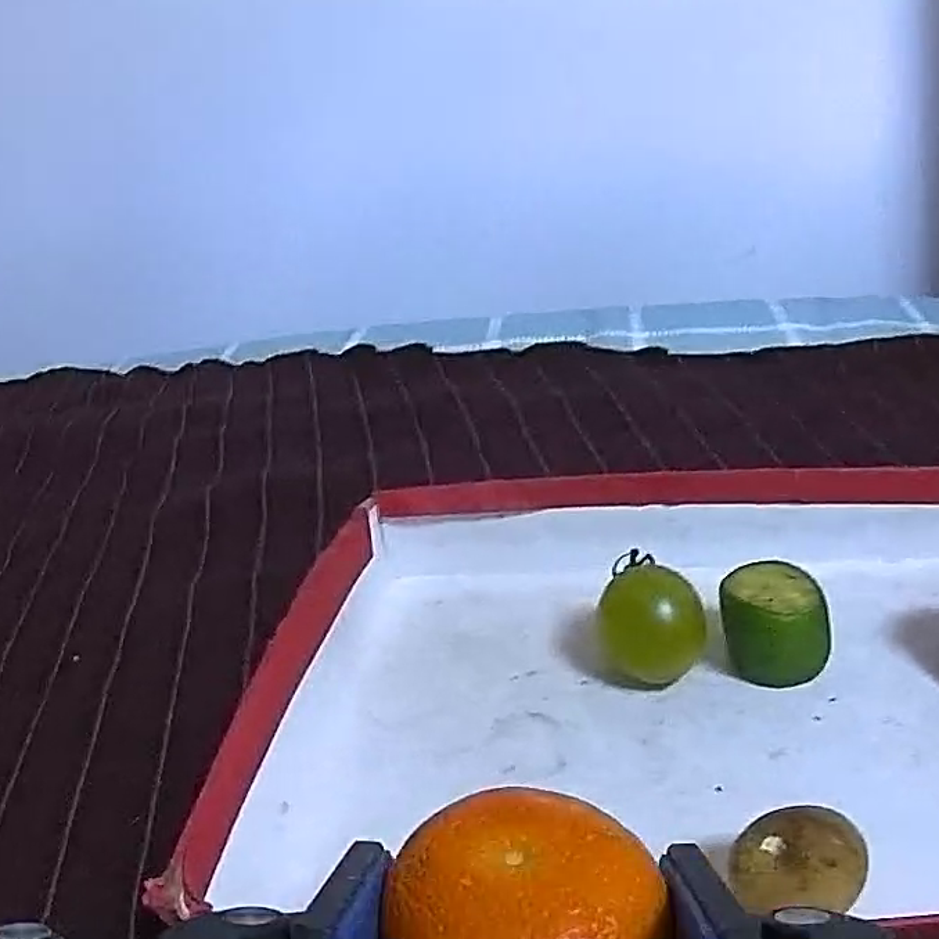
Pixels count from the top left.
Would moving the gripper rightward in the image take it from the green tomato at pixel (650, 623) toward the brown round fruit at pixel (799, 857)?
1: yes 2: no
1
Would it be a mistake to describe the brown round fruit at pixel (799, 857) as being to the left of the green tomato at pixel (650, 623) in this photo?
1: no 2: yes
2
If only the left half of the picture were kept, would the part of the red tray at pixel (287, 695) be cropped out?
1: no 2: yes
1
